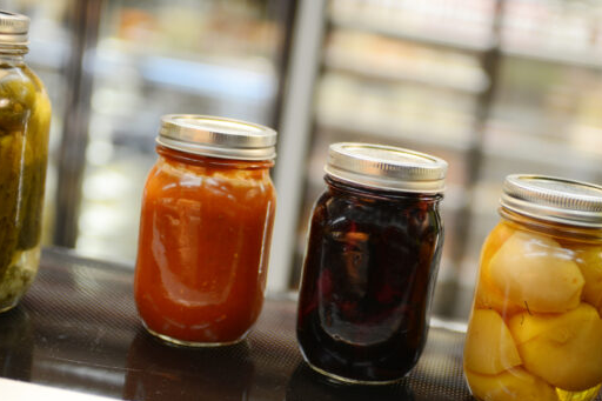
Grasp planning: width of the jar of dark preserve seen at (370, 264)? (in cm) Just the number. 7.5
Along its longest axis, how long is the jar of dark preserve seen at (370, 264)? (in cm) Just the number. 13.5
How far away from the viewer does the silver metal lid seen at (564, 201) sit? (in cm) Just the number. 60.8
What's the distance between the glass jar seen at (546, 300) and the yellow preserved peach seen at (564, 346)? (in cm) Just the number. 2.9
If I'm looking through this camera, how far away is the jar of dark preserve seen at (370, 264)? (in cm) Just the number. 63.5
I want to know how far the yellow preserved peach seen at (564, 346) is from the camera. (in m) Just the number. 0.618
